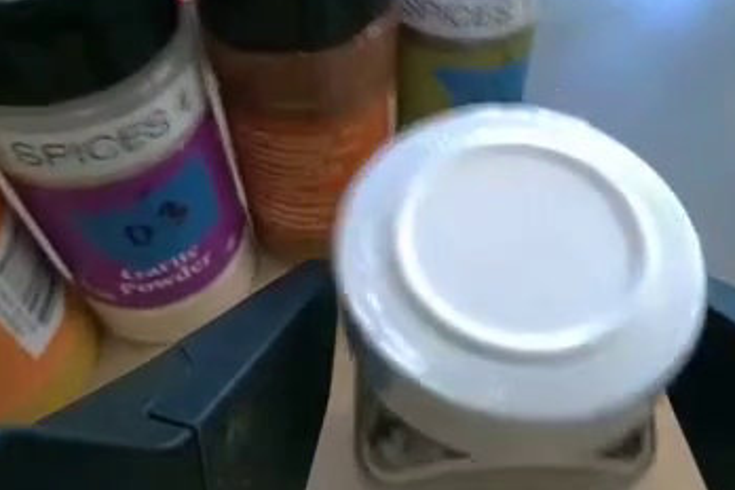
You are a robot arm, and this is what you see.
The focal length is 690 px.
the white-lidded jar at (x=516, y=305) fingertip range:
3.3 cm
